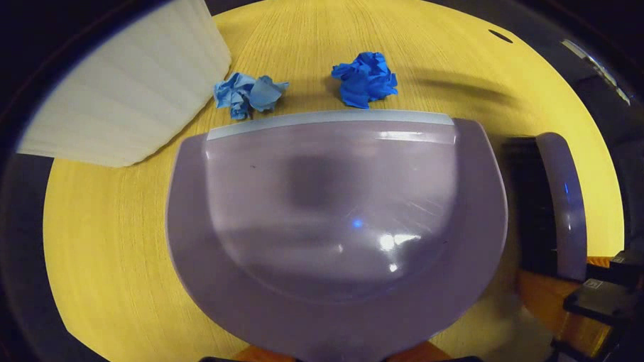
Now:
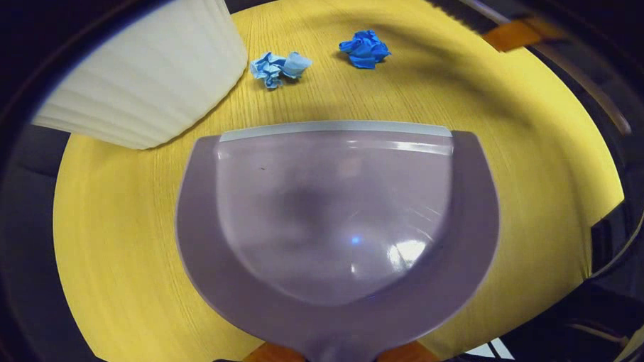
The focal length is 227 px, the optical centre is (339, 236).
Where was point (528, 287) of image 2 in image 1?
out of view
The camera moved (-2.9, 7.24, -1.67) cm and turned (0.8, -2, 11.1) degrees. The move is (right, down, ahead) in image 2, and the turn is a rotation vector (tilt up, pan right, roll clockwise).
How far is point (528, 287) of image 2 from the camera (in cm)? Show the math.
Same point in image 1: out of view, so can't triangulate
Depth by eye ≈ 16.3 cm
